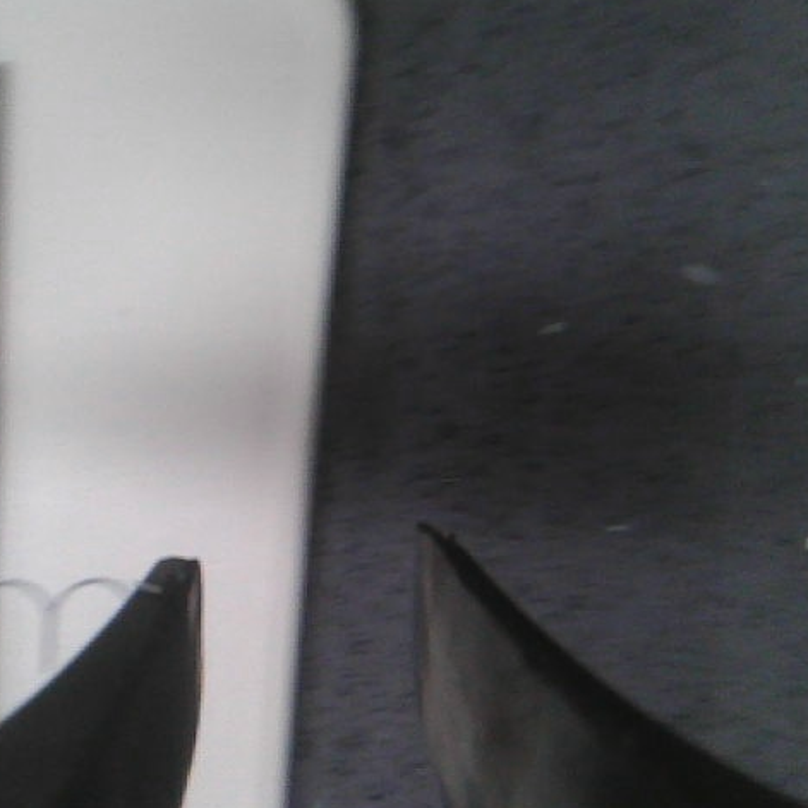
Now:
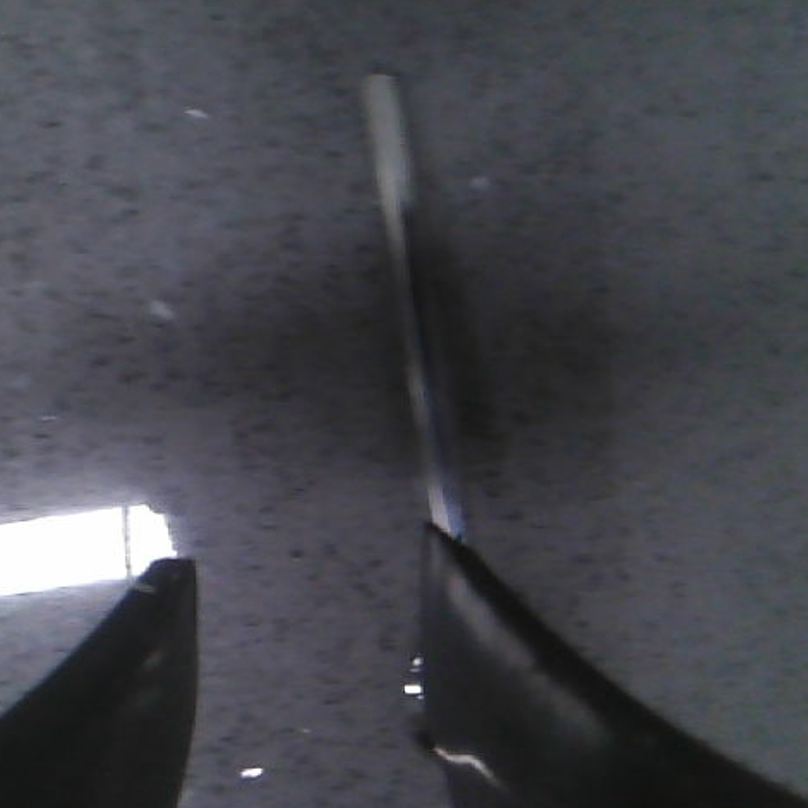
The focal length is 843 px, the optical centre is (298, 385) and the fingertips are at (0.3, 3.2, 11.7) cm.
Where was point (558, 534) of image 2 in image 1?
out of view
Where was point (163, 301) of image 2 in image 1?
[706, 265]
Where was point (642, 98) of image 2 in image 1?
out of view
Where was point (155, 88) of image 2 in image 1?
[745, 48]
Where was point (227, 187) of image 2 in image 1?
[796, 157]
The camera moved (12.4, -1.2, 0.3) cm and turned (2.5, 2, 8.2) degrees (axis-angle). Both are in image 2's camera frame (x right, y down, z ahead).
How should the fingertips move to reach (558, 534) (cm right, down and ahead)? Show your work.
In image 1: out of view, so can't triangulate
Depth by eye ≈ 23.0 cm
Right of the camera = (x - centre x) × depth / focal length = (558 - 298) × 23.0 / 843 = 7.1 cm
Down from the camera = (y - centre y) × depth / focal length = (534 - 385) × 23.0 / 843 = 4.1 cm
Offset = (right, down, depth) - fingertips = (7.1, 4.1, 23.0) - (0.3, 3.2, 11.7) = (6.8, 0.9, 11.3) cm
Would closing now pinch that exact spot? no
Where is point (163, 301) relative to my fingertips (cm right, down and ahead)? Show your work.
In image 1: (706, 265)
Lens distortion: small
Corrected for the turn = (706, 265) rotated by (-2.5, -2, -8.2) degrees = (650, 250)
Parallax in x = 650 - 163 = 487 px
Pixels from centre = 650 - 298 = 352 px
Depth = (focal length × move right - pixels from centre × move ahead) / parallax = (843 × 12.4 - 352 × 0.3) / 487 = (10453.2 - 105.6) / 487 = 10347.6 / 487 = 21.2 cm
Right of the camera = (x - centre x) × depth / focal length = (163 - 298) × 21.2 / 843 = -3.4 cm
Down from the camera = (y - centre y) × depth / focal length = (301 - 385) × 21.2 / 843 = -2.1 cm
Offset = (right, down, depth) - fingertips = (-3.4, -2.1, 21.2) - (0.3, 3.2, 11.7) = (-3.7, -5.3, 9.5) cm
Would closing now pinch that exact spot? no
